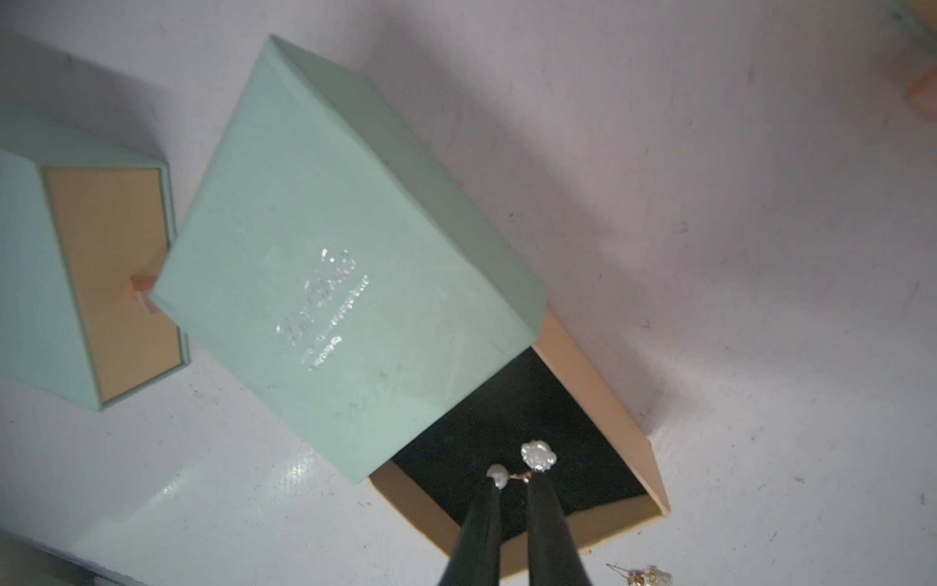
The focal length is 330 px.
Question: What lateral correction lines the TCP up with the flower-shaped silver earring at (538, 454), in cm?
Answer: 1.8 centimeters right

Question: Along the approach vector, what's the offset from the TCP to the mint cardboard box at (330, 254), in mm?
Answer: 24 millimeters

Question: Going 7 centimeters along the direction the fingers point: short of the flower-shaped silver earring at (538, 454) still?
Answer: no

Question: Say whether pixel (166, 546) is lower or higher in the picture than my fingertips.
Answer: lower

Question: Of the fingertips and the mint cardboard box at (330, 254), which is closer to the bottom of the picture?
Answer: the fingertips

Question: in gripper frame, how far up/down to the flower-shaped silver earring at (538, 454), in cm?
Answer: 2.2 centimeters down

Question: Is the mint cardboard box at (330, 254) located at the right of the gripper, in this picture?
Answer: no

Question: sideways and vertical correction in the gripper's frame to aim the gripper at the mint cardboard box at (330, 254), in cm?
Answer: 4.6 centimeters left, then 5.8 centimeters up

